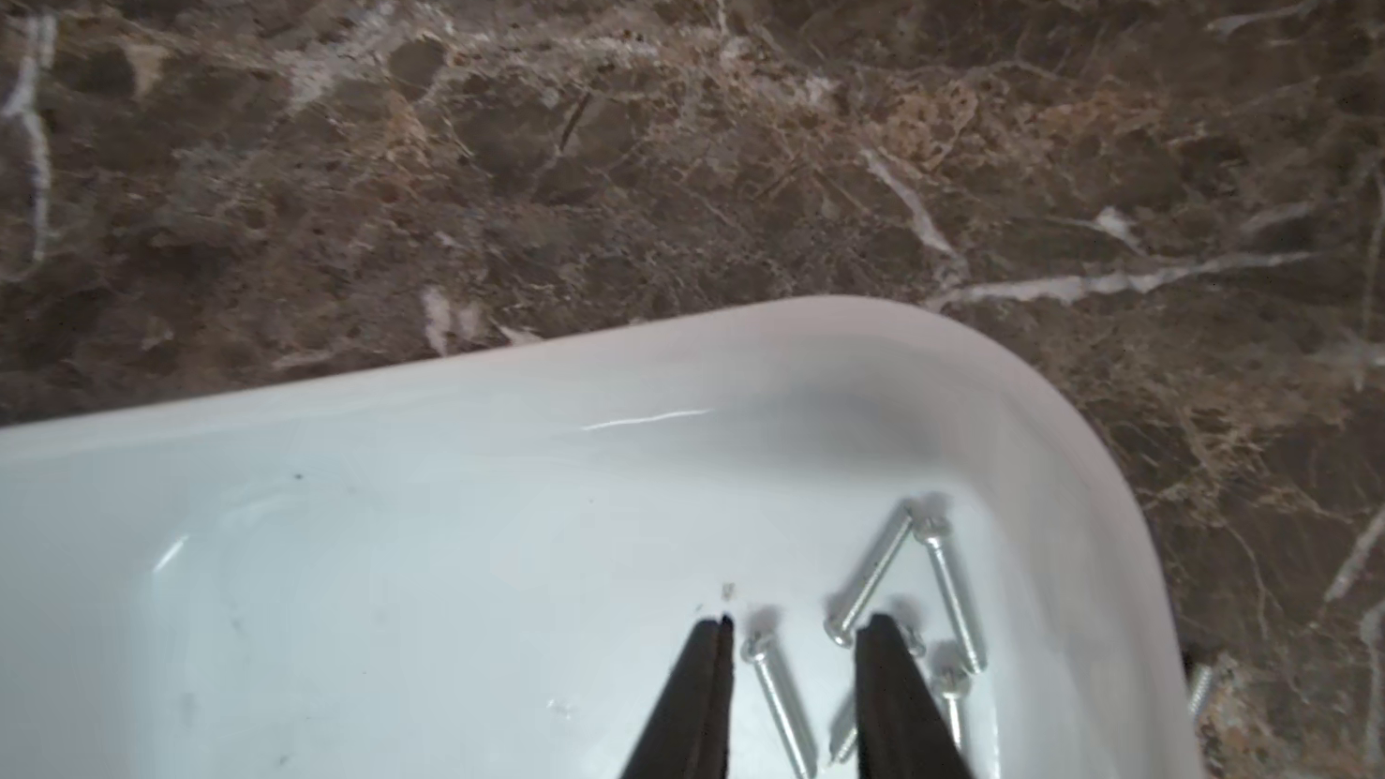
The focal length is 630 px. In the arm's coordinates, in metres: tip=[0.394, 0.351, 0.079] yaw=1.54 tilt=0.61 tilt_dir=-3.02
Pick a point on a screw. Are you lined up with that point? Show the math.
Screw: at (762, 644)
Where the gripper would land if lowered vertically: (813, 551)
Offset right in the picture ≈ -0.013 m
Offset up in the picture ≈ -0.021 m
Picture right, in the arm's axes = (cos(yaw), sin(yaw)) = (cos(1.54), sin(1.54)) = (0.031, 1.000)
Picture up, in the arm's axes = (-sin(yaw), cos(yaw)) = (-1.000, 0.031)
Move = offset right × picture right + offset up × picture up = -0.013 × (0.031, 1.000) + (-0.021) × (-1.000, 0.031) = (0.021, -0.014) m
Goal = tip + move = (0.394, 0.351) + (0.021, -0.014) = (0.415, 0.337) m
Distance to move = √(0.021² + (-0.014)²) = 0.025 m
Lined up (within 0.02 m)? 0.025 ≥ 0.02, so no
